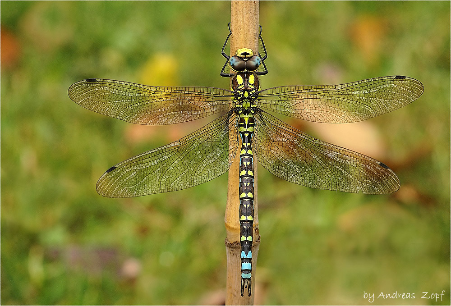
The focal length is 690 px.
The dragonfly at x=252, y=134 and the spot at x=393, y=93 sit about 0.043 metres from each other.
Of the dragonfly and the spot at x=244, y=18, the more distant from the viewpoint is the dragonfly.
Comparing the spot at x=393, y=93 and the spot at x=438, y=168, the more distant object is the spot at x=438, y=168.
